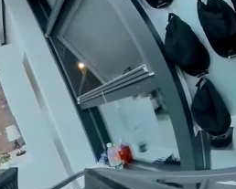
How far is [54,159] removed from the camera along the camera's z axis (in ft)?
3.614

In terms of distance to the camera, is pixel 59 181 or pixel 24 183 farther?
pixel 59 181

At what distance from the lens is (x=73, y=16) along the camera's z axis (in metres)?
1.107

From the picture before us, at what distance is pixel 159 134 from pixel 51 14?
1338mm

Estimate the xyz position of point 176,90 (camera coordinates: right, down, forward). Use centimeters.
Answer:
(25.2, -1.6, 63.5)

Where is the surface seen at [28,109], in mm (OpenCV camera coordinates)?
(-769, 130, 1041)

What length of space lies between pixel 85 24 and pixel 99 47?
0.224m

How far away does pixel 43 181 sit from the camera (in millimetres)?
987

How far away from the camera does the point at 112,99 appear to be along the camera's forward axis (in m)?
0.987

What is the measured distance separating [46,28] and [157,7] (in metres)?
1.112

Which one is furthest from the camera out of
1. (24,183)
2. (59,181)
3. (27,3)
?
(27,3)

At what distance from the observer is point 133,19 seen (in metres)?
0.641

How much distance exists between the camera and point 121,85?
0.882 metres

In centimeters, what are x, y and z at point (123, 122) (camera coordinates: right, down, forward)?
(6.0, 25.7, 132.5)

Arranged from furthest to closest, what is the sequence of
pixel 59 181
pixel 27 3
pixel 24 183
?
pixel 27 3 → pixel 59 181 → pixel 24 183

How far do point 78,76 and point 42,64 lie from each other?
381 mm

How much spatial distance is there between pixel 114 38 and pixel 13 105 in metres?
1.017

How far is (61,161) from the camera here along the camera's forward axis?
3.751 ft

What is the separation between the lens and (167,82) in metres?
0.650

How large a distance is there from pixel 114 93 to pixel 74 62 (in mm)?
659

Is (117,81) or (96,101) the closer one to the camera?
(117,81)

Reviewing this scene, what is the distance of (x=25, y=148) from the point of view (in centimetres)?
139.8

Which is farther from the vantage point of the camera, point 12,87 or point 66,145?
point 66,145
